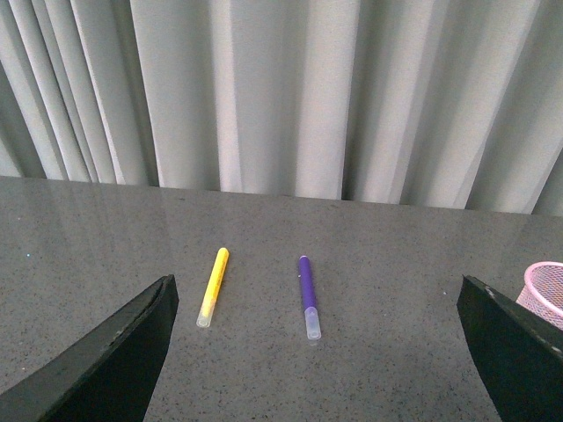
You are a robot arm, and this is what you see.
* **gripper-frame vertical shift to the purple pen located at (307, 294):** 232 mm down
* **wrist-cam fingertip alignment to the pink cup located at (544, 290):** 267 mm to the right / 181 mm down
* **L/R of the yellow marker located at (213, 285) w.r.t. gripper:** left
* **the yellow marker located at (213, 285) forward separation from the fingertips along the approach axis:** 259 mm
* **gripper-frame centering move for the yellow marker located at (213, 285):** 93 mm to the left / 224 mm down
